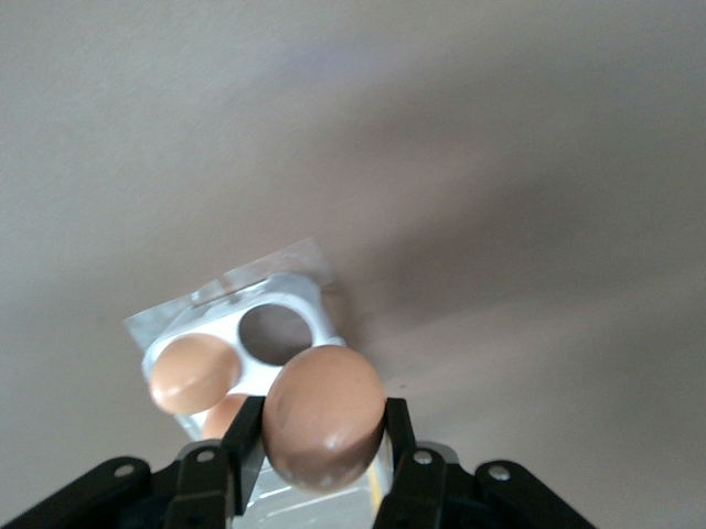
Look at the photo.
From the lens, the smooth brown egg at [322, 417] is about 137 mm away.
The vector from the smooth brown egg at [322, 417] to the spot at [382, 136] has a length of 145 mm.
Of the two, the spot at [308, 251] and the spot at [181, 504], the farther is the spot at [308, 251].
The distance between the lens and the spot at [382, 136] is 220 mm.
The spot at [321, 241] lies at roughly 243 mm from the camera.
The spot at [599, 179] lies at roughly 227 mm from the camera.
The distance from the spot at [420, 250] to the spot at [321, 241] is 57 mm.
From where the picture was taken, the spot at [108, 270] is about 252 mm away.
